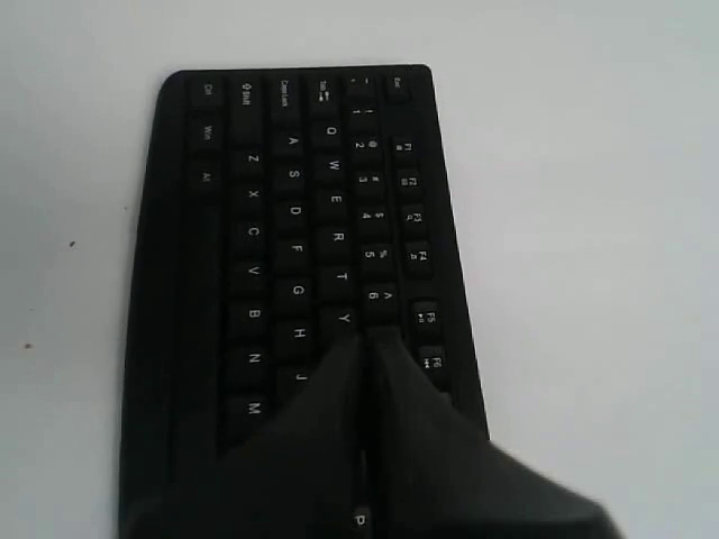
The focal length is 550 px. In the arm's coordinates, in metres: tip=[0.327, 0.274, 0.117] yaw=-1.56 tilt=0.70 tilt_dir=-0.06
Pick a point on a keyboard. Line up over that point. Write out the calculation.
Keyboard: at (296, 229)
Where the gripper would land: (336, 424)
Gap right in the image ≈ -0.022 m
Gap up in the image ≈ 0.083 m
Image right, in the arm's axes = (cos(yaw), sin(yaw)) = (cos(-1.56), sin(-1.56)) = (0.011, -1.000)
Image up, in the arm's axes = (-sin(yaw), cos(yaw)) = (1.000, 0.011)
Move = gap right × image right + gap up × image up = -0.022 × (0.011, -1.000) + 0.083 × (1.000, 0.011) = (0.083, 0.023) m
Goal = tip + move = (0.327, 0.274) + (0.083, 0.023) = (0.410, 0.297) m
Length of the move = √(0.083² + 0.023²) = 0.086 m
Lined up before the move (within 0.02 m)? 0.086 ≥ 0.02, so no
